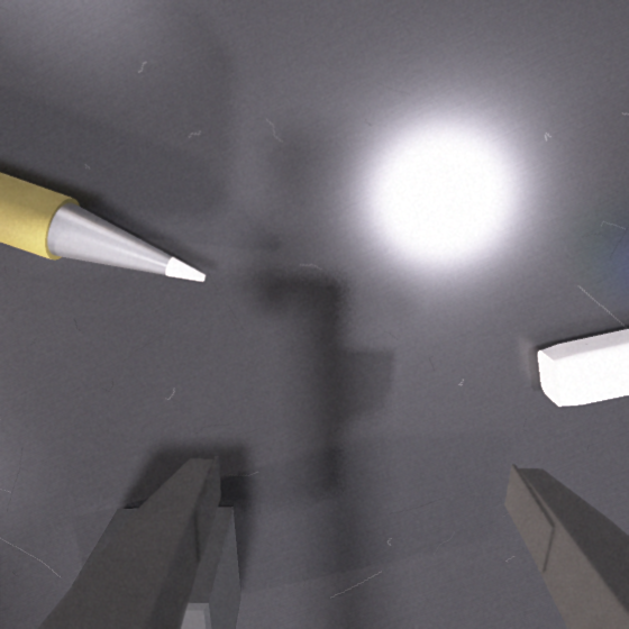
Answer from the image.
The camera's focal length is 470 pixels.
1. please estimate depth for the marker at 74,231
Its depth is about 122 mm.
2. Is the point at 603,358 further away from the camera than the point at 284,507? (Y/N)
N
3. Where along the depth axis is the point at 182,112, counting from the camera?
It's roughly 128 mm from the lens.
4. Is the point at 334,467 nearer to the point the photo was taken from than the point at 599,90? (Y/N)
N
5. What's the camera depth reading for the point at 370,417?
Its depth is about 154 mm.
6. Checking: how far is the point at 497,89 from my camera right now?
126 mm or so.
